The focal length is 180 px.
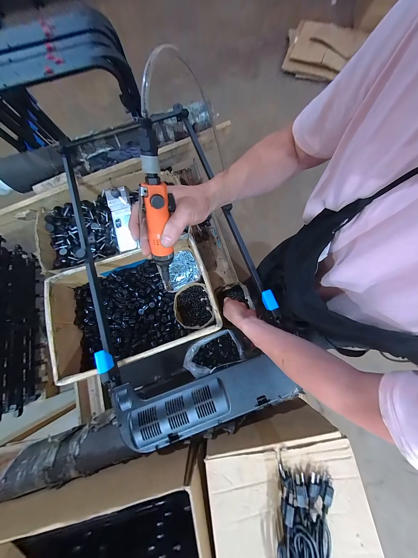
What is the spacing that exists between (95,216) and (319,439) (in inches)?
42.67

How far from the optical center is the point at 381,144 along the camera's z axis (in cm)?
19.9

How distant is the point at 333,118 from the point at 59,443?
3.054ft

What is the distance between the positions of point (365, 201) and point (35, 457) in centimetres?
93.3

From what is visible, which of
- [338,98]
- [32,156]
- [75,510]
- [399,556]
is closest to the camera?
[338,98]

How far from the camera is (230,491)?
0.419m

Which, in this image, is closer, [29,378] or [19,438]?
[19,438]

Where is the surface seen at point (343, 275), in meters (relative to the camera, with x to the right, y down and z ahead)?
(0.198, -0.005, 0.265)

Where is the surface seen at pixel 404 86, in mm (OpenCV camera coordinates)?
(187, -184, 173)

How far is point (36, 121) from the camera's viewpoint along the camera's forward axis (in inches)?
34.73

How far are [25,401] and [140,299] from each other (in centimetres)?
120.6

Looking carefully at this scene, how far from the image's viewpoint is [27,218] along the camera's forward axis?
2.417 feet

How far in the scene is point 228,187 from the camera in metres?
0.328

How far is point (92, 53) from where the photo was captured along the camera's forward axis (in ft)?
1.951

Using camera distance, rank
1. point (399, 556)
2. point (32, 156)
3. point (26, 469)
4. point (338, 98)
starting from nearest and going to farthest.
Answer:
1. point (338, 98)
2. point (26, 469)
3. point (32, 156)
4. point (399, 556)

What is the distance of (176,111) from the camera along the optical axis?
2.339ft

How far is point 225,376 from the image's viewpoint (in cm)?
48.2

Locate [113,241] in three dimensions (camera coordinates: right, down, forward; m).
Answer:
(-0.408, -0.162, 0.776)

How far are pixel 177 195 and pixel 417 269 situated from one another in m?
0.320

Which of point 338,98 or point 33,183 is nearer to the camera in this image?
point 338,98

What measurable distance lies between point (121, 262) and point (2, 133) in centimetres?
67.5

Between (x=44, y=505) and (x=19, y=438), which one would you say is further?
(x=19, y=438)

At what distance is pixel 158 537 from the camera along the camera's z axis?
509mm
